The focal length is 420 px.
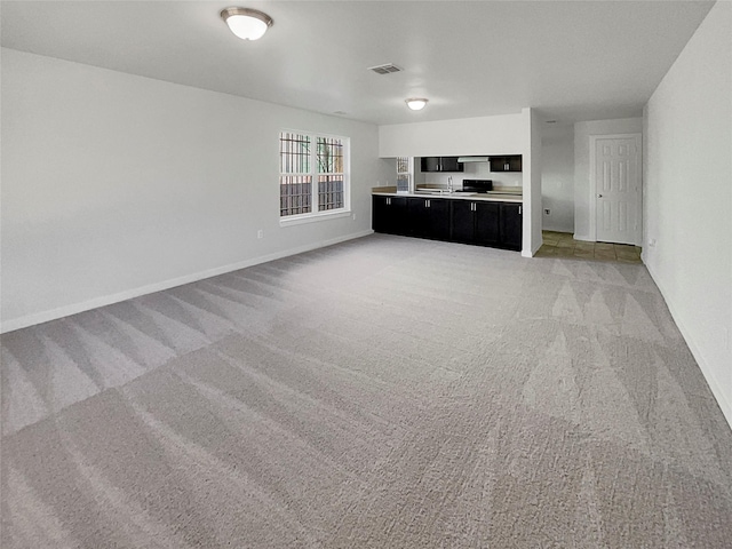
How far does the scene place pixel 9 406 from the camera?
2.43m

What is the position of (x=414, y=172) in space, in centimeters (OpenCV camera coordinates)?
(109, -229, 944)

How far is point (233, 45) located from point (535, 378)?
3.39 metres

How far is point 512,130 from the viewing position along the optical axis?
6840 millimetres

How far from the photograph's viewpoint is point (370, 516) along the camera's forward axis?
161 centimetres

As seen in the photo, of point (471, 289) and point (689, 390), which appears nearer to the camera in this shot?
point (689, 390)

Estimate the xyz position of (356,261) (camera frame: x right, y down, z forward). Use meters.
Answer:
(-0.14, -0.19, 6.22)

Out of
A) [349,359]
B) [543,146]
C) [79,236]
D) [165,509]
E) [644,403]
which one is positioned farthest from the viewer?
[543,146]

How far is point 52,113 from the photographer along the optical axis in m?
3.78

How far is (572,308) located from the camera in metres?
4.06

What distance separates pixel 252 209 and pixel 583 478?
5192 millimetres

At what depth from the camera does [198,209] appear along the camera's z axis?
5.21 meters

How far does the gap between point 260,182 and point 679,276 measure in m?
5.02

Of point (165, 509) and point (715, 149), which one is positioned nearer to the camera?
point (165, 509)

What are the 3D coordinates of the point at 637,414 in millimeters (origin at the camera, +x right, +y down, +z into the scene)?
(1461, 754, 2271)

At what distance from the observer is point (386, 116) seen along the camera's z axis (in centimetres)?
717

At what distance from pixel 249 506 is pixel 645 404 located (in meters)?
2.15

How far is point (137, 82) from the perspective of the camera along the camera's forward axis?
4402mm

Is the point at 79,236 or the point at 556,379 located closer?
the point at 556,379

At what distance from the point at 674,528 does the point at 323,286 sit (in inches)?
150

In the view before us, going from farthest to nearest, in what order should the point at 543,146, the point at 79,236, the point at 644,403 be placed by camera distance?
the point at 543,146
the point at 79,236
the point at 644,403

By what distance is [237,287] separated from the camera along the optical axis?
4.88 m

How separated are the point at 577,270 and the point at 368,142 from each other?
4.56 m
